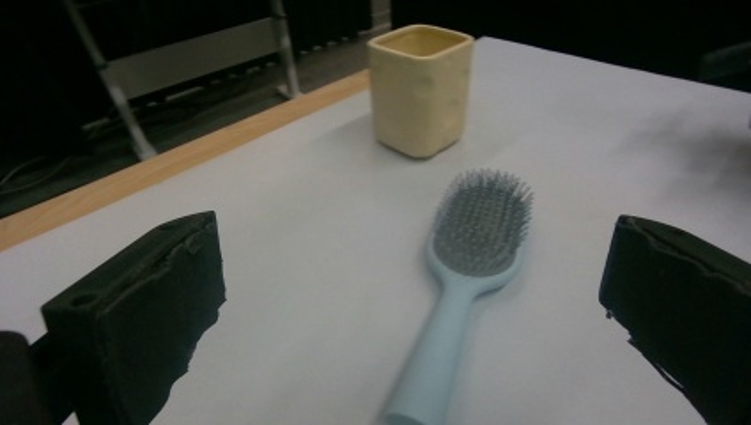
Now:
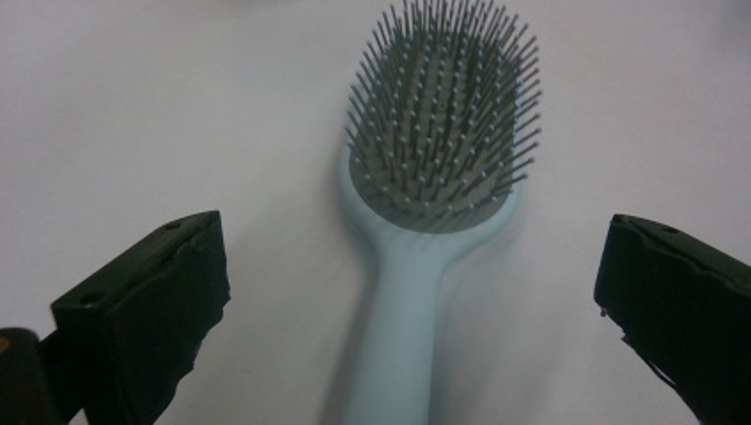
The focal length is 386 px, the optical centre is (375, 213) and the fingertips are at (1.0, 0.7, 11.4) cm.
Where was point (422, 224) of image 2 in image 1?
[466, 271]
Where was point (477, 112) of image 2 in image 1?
[499, 219]
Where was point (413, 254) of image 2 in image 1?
[459, 285]
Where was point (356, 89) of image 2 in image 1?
[440, 208]
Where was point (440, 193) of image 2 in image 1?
[476, 257]
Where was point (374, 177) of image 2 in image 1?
[443, 244]
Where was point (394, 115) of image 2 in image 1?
[457, 219]
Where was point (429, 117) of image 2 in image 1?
[474, 222]
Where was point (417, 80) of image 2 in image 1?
[469, 206]
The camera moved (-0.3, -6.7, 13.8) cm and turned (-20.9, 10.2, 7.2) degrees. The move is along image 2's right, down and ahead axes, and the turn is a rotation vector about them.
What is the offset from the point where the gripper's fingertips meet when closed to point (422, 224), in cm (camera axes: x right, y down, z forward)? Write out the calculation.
In image 1: (466, 271)
Lens distortion: small
With the camera's turn undone = (466, 271) rotated by (20.9, -10.2, -7.2) degrees = (394, 121)
Disparity in y = 121 - 224 = -103 px
Pixels from centre = 121 - 213 = -92 px
Depth = (focal length * move down - pixels from centre * move ahead) / disparity = (386 * (-6.7) - (-92) * 13.8) / (-103) = (-2586.2 - (-1269.6)) / (-103) = -1316.6 / (-103) = 12.8 cm
Right of the camera = (x - centre x) * depth / focal length = (422 - 375) * 12.8 / 386 = 1.6 cm
Down from the camera = (y - centre y) * depth / focal length = (224 - 213) * 12.8 / 386 = 0.4 cm
From the fingertips = (right, down, depth) - fingertips = (1.6, 0.4, 12.8) - (1.0, 0.7, 11.4) = (0.6, -0.3, 1.4) cm
If I closed now, would that point be between the fingertips? maybe
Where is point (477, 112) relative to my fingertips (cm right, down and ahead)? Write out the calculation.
In image 1: (499, 219)
Lens distortion: small
With the camera's turn undone = (499, 219) rotated by (20.9, -10.2, -7.2) degrees = (423, 63)
Disparity in x = 423 - 477 = -54 px
Pixels from centre = 423 - 375 = 48 px
Depth = (focal length * move right - pixels from centre * move ahead) / disparity = (386 * (-0.3) - 48 * 13.8) / (-54) = (-115.8 - 662.4) / (-54) = -778.2 / (-54) = 14.4 cm
Right of the camera = (x - centre x) * depth / focal length = (477 - 375) * 14.4 / 386 = 3.8 cm
Down from the camera = (y - centre y) * depth / focal length = (112 - 213) * 14.4 / 386 = -3.8 cm
From the fingertips = (right, down, depth) - fingertips = (3.8, -3.8, 14.4) - (1.0, 0.7, 11.4) = (2.8, -4.5, 3.0) cm
If I closed now, would that point be between the fingertips? no
